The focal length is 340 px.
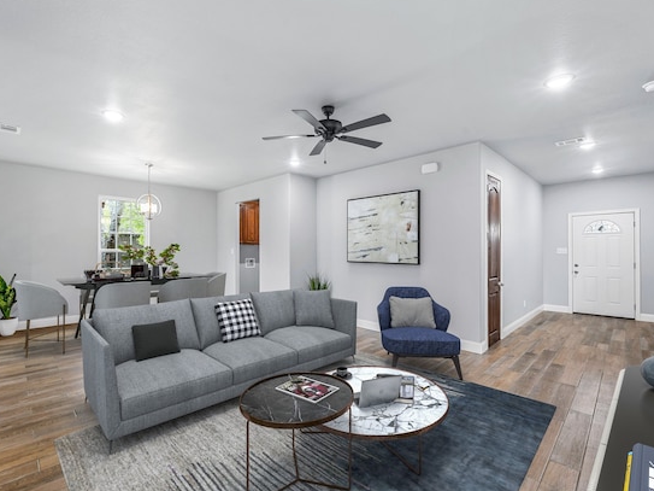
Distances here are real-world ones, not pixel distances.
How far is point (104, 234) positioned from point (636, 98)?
7662 millimetres

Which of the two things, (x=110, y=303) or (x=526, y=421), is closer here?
(x=526, y=421)

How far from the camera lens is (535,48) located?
2416 mm

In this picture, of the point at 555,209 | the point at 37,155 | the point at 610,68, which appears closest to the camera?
the point at 610,68

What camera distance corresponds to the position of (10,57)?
2.37m

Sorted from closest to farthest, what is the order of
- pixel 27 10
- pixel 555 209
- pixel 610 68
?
pixel 27 10 → pixel 610 68 → pixel 555 209

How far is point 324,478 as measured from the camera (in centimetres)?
200

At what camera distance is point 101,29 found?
82.6 inches

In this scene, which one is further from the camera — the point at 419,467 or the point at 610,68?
the point at 610,68

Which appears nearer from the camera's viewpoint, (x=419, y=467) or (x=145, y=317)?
(x=419, y=467)

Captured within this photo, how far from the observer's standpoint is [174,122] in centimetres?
363

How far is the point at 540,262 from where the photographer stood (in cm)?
719

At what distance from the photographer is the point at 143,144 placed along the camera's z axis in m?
4.33

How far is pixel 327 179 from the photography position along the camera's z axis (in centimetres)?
633

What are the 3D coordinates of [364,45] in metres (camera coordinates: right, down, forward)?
(0.25, -1.37, 2.34)

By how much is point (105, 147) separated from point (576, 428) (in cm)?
587

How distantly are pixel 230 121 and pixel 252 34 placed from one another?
5.03 feet

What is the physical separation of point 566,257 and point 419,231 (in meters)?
4.21

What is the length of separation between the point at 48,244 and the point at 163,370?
472cm

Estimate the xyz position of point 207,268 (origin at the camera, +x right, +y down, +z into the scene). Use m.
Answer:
(-2.75, 0.53, 7.63)

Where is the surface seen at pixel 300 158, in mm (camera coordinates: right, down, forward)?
(-411, -1309, 5104)

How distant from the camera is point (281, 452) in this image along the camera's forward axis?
7.33ft

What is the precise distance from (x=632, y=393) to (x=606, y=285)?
22.7 feet
